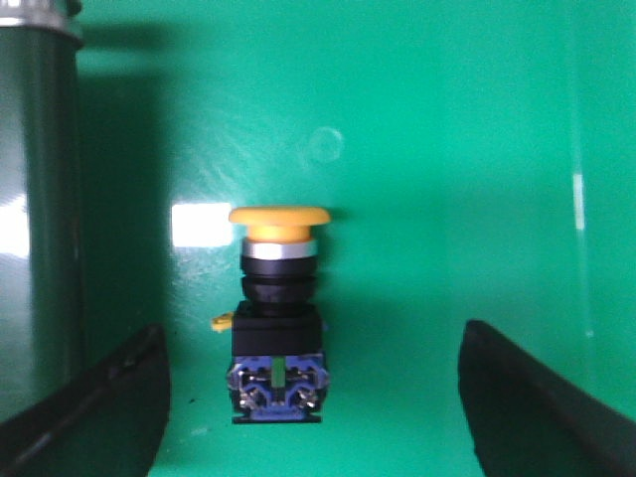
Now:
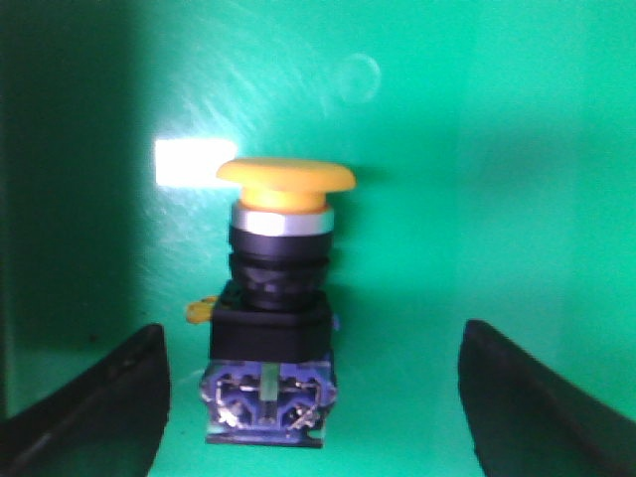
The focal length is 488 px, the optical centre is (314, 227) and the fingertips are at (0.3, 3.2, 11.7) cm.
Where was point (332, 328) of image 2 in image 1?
[322, 328]
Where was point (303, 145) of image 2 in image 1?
[290, 195]
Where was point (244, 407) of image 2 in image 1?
[260, 394]
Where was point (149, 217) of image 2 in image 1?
[176, 257]
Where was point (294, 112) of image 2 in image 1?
[281, 171]
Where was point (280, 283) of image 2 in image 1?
[281, 295]
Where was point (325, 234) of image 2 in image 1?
[311, 256]
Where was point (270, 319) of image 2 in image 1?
[275, 322]
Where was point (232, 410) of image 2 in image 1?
[251, 396]
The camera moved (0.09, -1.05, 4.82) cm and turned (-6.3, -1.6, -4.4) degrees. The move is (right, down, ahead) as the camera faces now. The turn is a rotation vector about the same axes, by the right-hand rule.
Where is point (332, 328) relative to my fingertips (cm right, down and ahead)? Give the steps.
Same point in image 1: (322, 328)
Lens distortion: small
With the camera's turn undone = (322, 328) rotated by (6.3, 1.6, 4.4) degrees = (330, 274)
Disparity in y = 274 − 328 = -54 px
Pixels from centre = 274 − 227 = 47 px
Depth = (focal length × move down − pixels from centre × move ahead) ÷ disparity = (488 × (-1.05) − 47 × 4.82) ÷ (-54) = (-512.4 − 226.54) ÷ (-54) = -738.94 ÷ (-54) = 13.7 cm
Right of the camera = (x − centre x) × depth ÷ focal length = (332 − 314) × 13.7 ÷ 488 = 0.5 cm
Down from the camera = (y − centre y) × depth ÷ focal length = (328 − 227) × 13.7 ÷ 488 = 2.8 cm
Offset = (right, down, depth) − fingertips = (0.5, 2.8, 13.7) − (0.3, 3.2, 11.7) = (0.2, -0.4, 2.0) cm
Between the fingers? no
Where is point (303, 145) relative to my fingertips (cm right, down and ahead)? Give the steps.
Same point in image 1: (290, 195)
Lens distortion: small
With the camera's turn undone = (290, 195) rotated by (6.3, 1.6, 4.4) degrees = (308, 139)
Disparity in y = 139 − 145 = -6 px, too small to triangulate
Depth by eye ≈ 15.5 cm
Right of the camera = (x − centre x) × depth ÷ focal length = (303 − 314) × 15.5 ÷ 488 = -0.3 cm
Down from the camera = (y − centre y) × depth ÷ focal length = (145 − 227) × 15.5 ÷ 488 = -2.6 cm
Offset = (right, down, depth) − fingertips = (-0.3, -2.6, 15.5) − (0.3, 3.2, 11.7) = (-0.6, -5.8, 3.8) cm
Between the fingers? no
